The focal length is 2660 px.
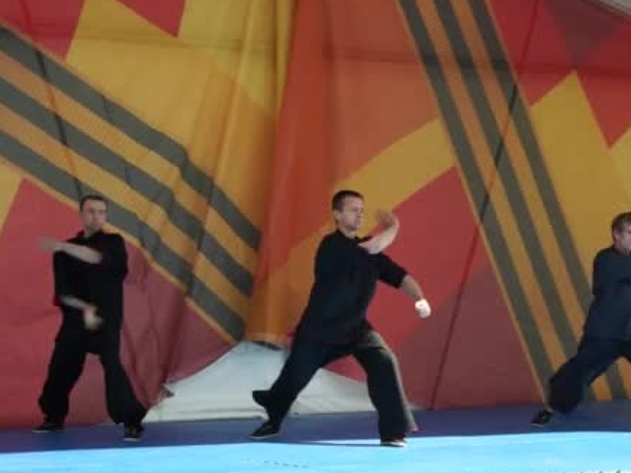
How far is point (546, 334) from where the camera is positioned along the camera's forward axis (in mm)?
19441

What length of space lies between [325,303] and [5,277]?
2.50 m

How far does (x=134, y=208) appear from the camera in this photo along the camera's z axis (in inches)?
679

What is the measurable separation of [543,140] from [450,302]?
1449mm

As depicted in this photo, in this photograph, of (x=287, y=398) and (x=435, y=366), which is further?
(x=435, y=366)

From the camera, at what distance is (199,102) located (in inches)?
691

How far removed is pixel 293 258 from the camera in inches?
704

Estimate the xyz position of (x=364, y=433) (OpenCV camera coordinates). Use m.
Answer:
(0.30, 1.20, 16.22)

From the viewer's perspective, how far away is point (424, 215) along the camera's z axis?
18.7 meters

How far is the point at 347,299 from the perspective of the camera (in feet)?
49.5

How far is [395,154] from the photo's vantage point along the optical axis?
18557 millimetres

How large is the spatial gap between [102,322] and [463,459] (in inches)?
101

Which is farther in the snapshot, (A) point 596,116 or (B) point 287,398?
(A) point 596,116

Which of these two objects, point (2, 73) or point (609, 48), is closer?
point (2, 73)

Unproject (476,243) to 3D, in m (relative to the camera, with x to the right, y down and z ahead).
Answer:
(1.15, 0.05, 19.00)

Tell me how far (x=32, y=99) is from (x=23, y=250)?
0.96 m

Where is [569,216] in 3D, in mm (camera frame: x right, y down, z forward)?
(1867, -144, 19518)

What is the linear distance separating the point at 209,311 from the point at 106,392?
7.67 ft

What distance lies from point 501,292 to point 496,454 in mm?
5018

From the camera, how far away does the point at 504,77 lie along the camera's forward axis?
1919 centimetres

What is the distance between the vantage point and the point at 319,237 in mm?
18099
